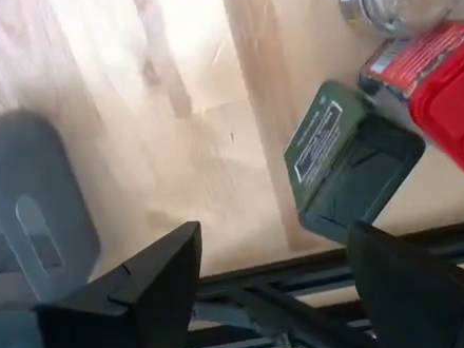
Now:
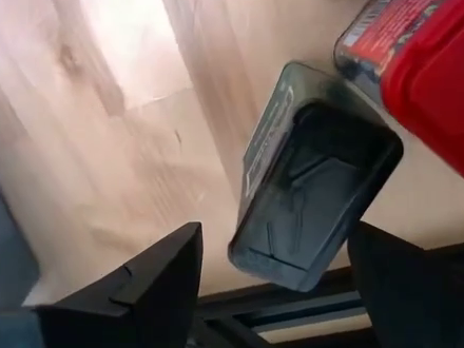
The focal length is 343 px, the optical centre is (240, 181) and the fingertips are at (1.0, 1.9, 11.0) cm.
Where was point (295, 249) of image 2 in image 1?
[350, 216]
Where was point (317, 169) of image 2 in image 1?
[370, 160]
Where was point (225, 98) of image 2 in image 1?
[272, 106]
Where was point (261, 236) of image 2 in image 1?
[327, 206]
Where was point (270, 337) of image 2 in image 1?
[311, 301]
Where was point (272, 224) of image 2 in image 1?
[336, 198]
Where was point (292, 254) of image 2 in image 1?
[348, 219]
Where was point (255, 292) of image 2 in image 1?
[297, 263]
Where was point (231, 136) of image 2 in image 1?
[274, 138]
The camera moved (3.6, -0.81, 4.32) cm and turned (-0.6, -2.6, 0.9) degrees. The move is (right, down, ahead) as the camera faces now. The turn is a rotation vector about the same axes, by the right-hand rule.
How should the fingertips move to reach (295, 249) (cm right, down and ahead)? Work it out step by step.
Same point in image 1: (350, 216)
Lens distortion: small
Without the rotation = (350, 216) rotated by (0.6, 2.6, -0.9) degrees = (368, 211)
Parallax in x = 368 - 295 = 73 px
Pixels from centre = 368 - 240 = 128 px
Depth = (focal length * move right - pixels from centre * move ahead) / parallax = (343 * 3.6 - 128 * 4.32) / 73 = (1234.8 - 552.96) / 73 = 681.84 / 73 = 9.3 cm
Right of the camera = (x - centre x) * depth / focal length = (295 - 240) * 9.3 / 343 = 1.5 cm
Down from the camera = (y - centre y) * depth / focal length = (249 - 181) * 9.3 / 343 = 1.8 cm
From the fingertips = (right, down, depth) - fingertips = (1.5, 1.8, 9.3) - (1.0, 1.9, 11.0) = (0.5, -0.1, -1.7) cm
If I closed now, would that point be between the fingertips? yes
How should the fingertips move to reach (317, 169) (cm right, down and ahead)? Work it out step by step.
Same point in image 1: (370, 160)
Lens distortion: small
Without the rotation = (370, 160) rotated by (0.6, 2.6, -0.9) degrees = (388, 154)
Parallax in x = 388 - 317 = 71 px
Pixels from centre = 388 - 240 = 148 px
Depth = (focal length * move right - pixels from centre * move ahead) / parallax = (343 * 3.6 - 148 * 4.32) / 71 = (1234.8 - 639.36) / 71 = 595.44 / 71 = 8.4 cm
Right of the camera = (x - centre x) * depth / focal length = (317 - 240) * 8.4 / 343 = 1.9 cm
Down from the camera = (y - centre y) * depth / focal length = (169 - 181) * 8.4 / 343 = -0.3 cm
From the fingertips = (right, down, depth) - fingertips = (1.9, -0.3, 8.4) - (1.0, 1.9, 11.0) = (0.9, -2.2, -2.6) cm
If I closed now, would that point be between the fingertips? no
